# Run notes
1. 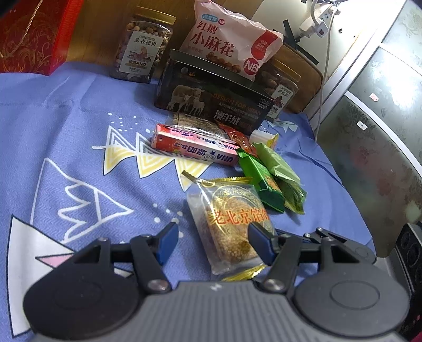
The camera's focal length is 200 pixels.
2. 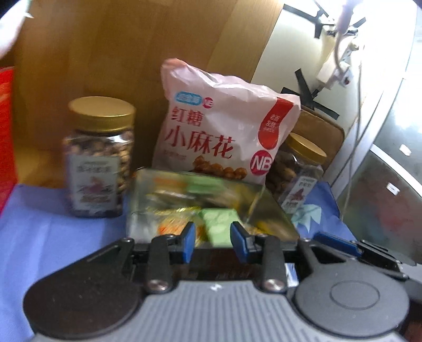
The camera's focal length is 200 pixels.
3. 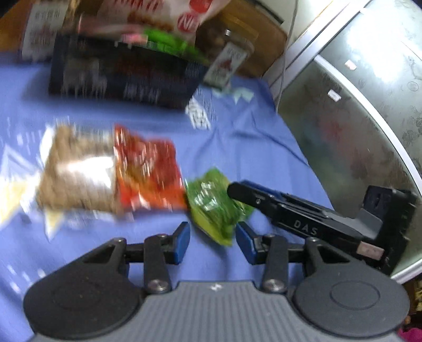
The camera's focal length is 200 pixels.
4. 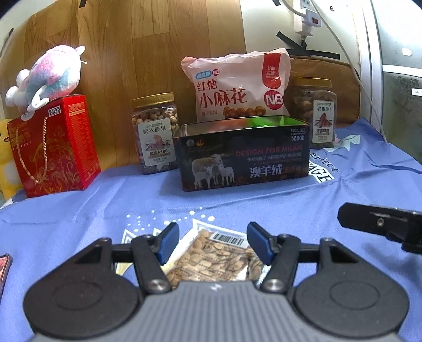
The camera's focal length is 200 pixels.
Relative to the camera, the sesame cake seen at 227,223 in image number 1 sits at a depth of 15 cm.
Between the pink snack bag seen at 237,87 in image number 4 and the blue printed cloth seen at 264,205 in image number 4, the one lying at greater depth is the pink snack bag.
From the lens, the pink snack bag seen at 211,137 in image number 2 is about 27 cm away.
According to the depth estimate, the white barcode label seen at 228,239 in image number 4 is 18 cm from the camera.
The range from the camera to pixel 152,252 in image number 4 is 9 cm.
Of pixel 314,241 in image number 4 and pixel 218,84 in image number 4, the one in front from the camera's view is pixel 314,241 in image number 4.
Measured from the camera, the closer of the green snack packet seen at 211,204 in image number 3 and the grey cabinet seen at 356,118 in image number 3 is the green snack packet.
